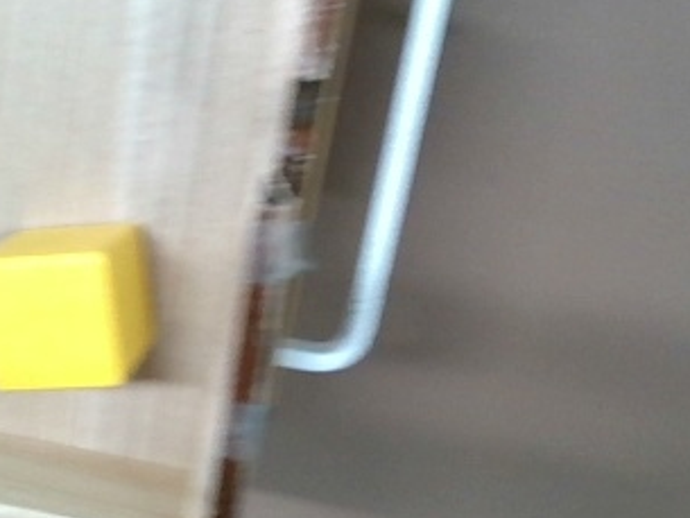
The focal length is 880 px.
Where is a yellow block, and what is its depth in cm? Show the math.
Location: (59, 295)
Edge pixels: (53, 230), (68, 387)
Size in the image = √((68 − 53)² + (387 − 230)²) = 158 px
Actual size ≈ 5.9 cm
Depth = focal length × actual size / size in the image = 880 × 5.9 / 158 = 32.9 cm
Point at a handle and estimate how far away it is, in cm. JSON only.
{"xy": [435, 5], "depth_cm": 29.0}
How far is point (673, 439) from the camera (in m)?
0.450
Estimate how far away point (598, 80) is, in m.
0.416
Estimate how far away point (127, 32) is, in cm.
32.7
